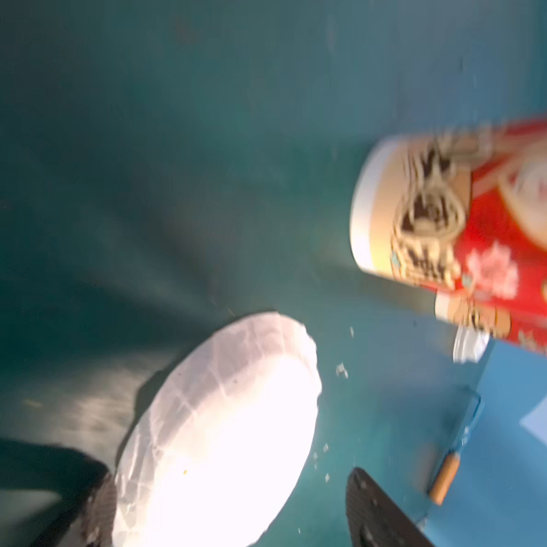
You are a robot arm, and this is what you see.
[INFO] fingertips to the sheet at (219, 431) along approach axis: 1.7 centimetres.
